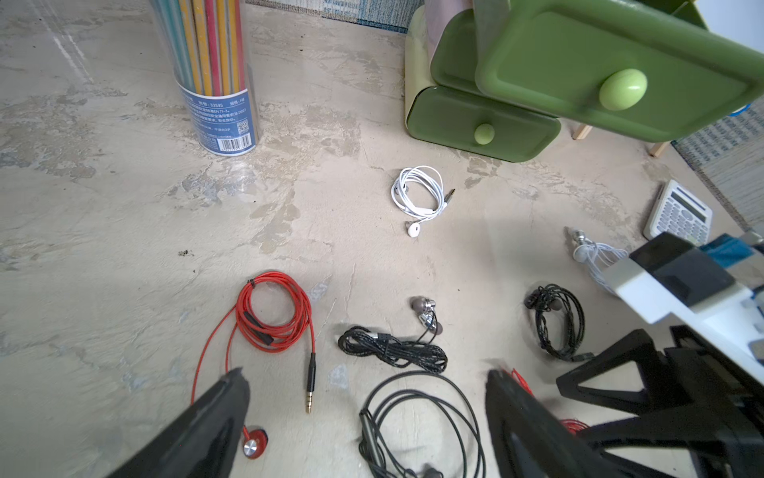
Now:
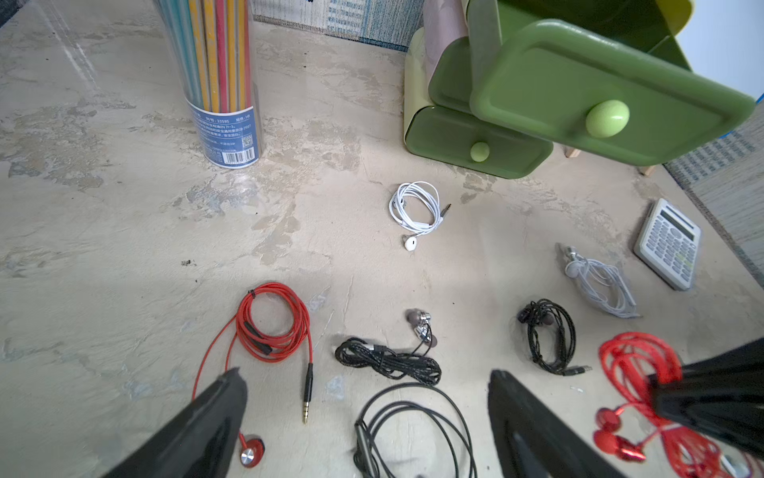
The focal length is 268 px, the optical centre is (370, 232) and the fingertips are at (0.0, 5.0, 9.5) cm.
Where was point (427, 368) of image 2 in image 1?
[432, 356]
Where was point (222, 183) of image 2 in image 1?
[219, 171]
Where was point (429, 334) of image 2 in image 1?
[434, 321]
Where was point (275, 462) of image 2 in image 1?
[278, 452]
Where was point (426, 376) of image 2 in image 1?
[432, 363]
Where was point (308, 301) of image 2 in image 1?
[309, 290]
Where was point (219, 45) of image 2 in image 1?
[209, 20]
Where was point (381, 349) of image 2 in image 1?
[385, 337]
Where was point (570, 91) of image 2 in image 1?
[584, 60]
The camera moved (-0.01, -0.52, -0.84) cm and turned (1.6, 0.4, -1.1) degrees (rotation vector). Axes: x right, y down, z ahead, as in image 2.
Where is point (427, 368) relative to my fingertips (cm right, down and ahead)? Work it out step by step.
Same point in image 1: (432, 356)
Lens distortion: small
With the camera's turn undone = (432, 356) rotated by (-1.6, -0.4, 1.1) degrees = (428, 366)
Shift in y = 366 - 368 = -2 px, too small to triangulate
Depth by eye ~ 24.0 cm
Right of the camera ~ 5.1 cm
Down from the camera ~ 11.4 cm
From the fingertips = (right, down, depth) - fingertips = (5.1, 11.4, 24.0) - (0.0, 5.0, 9.5) = (5.1, 6.4, 14.5) cm
Between the fingers? no
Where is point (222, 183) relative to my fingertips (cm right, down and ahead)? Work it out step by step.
Same point in image 1: (219, 171)
Lens distortion: small
With the camera's turn undone = (219, 171) rotated by (-1.6, -0.4, 1.1) degrees = (219, 176)
Shift in y = 176 - 183 = -7 px, too small to triangulate
Depth by eye ~ 28.7 cm
Right of the camera ~ -15.8 cm
Down from the camera ~ -4.9 cm
From the fingertips = (right, down, depth) - fingertips = (-15.8, -4.9, 28.7) - (0.0, 5.0, 9.5) = (-15.8, -9.9, 19.2) cm
Between the fingers? no
